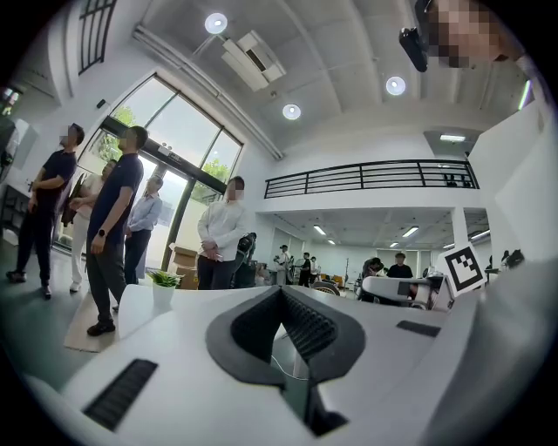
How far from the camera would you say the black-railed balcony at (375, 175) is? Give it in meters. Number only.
2.78
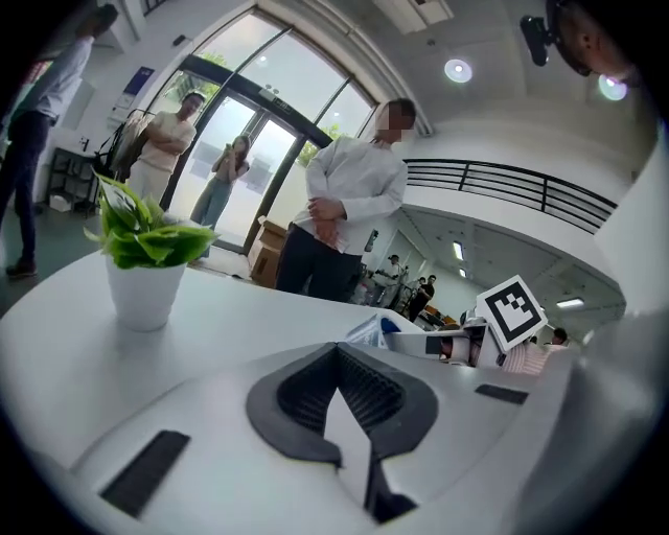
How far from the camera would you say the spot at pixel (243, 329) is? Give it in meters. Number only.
0.24
